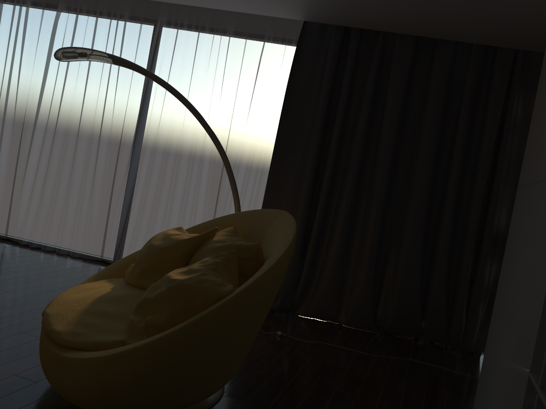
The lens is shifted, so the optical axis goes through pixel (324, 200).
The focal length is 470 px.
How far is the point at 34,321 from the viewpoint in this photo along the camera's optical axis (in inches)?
117

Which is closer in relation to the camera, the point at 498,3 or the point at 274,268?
the point at 274,268

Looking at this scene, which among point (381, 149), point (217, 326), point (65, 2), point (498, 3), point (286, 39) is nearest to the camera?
point (217, 326)

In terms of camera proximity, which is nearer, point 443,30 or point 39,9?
point 443,30

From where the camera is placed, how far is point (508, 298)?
2400mm

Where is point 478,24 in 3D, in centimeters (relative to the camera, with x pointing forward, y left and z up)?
(328, -107, 123)

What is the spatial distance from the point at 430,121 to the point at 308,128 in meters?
1.03

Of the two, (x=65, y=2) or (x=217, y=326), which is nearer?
(x=217, y=326)

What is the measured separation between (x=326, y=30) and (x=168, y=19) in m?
1.69

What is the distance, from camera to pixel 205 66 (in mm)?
4579

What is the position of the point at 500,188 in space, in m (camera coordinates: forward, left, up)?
(3.75, -1.41, 0.09)

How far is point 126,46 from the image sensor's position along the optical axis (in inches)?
184

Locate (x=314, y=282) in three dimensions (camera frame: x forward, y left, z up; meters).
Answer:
(4.16, 0.09, -0.73)

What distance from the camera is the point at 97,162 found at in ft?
15.3

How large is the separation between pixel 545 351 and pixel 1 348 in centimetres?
270

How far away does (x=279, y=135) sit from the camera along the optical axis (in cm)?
404

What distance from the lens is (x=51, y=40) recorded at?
15.5 ft

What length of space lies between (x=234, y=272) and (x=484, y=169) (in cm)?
235

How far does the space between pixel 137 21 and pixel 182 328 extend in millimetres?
3878

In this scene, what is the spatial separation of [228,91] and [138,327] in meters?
3.02

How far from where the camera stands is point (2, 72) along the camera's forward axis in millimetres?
4902

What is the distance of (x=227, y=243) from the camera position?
243 centimetres

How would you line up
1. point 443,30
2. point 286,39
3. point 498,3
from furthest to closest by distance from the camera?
point 286,39
point 443,30
point 498,3
